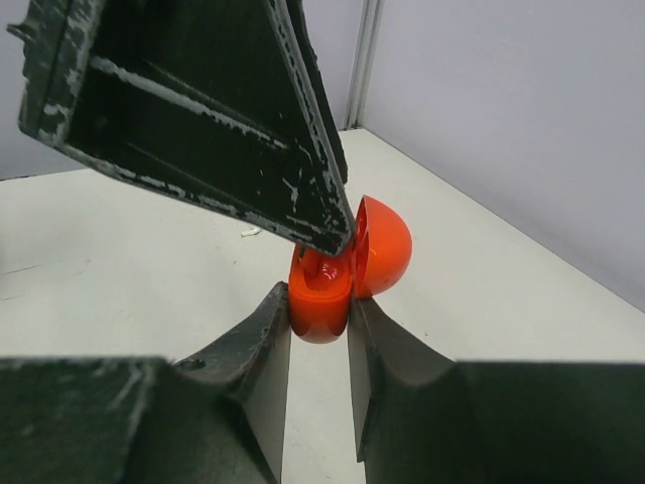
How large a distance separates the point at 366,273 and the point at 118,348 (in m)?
0.334

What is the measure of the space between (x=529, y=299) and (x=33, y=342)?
542 mm

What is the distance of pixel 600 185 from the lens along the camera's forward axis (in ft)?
1.723

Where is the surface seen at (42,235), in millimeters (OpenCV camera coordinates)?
(-340, -11, 469)

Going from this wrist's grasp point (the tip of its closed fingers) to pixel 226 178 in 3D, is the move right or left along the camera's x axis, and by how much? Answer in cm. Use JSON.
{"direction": "left", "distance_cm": 2.5}

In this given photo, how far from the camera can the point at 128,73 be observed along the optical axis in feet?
0.291

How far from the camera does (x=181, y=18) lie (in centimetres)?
8.9

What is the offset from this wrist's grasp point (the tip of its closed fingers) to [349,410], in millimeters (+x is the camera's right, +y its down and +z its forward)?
(24, 129, 195)

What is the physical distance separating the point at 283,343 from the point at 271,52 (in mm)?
76

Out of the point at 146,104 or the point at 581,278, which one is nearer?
the point at 146,104

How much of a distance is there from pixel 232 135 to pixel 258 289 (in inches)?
13.96

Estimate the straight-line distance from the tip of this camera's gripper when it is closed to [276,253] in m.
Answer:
0.352

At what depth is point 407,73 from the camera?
75.7cm

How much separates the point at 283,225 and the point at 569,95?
57.4cm

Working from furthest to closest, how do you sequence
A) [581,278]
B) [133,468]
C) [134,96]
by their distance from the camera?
[581,278] > [134,96] > [133,468]

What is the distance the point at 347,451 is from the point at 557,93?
0.535 meters

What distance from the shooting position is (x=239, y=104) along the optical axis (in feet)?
0.323

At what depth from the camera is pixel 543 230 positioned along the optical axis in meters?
0.607

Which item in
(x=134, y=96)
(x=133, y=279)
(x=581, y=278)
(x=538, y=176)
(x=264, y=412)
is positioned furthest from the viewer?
(x=538, y=176)

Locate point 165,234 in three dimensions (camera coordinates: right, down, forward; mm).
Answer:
(-201, -13, 498)

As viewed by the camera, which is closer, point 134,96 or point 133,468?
point 133,468

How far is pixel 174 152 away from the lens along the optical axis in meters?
0.102

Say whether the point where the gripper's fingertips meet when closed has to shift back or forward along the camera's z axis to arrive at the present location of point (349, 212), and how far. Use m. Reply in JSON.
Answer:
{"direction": "back", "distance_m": 0.032}

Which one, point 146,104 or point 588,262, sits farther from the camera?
point 588,262

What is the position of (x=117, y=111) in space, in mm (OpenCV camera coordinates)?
(-50, -33, 95)

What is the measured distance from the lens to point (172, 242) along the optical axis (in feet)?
1.598

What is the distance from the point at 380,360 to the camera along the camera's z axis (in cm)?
7.8
